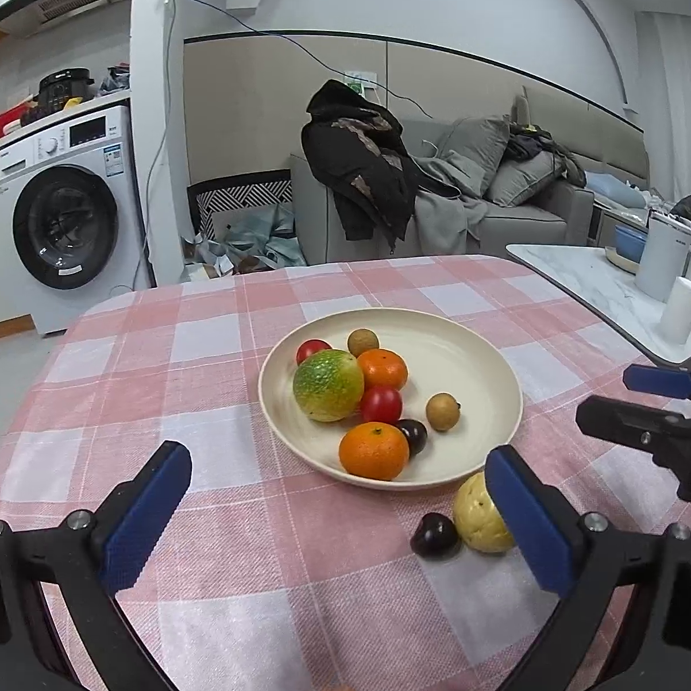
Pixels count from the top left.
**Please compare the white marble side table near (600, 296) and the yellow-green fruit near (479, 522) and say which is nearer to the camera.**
yellow-green fruit

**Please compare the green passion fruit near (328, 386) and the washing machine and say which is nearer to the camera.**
green passion fruit

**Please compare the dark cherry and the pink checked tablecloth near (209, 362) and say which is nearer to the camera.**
dark cherry

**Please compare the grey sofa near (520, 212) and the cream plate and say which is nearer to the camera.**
cream plate

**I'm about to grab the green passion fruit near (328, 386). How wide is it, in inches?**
1.8

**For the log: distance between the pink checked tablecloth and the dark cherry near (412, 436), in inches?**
7.8

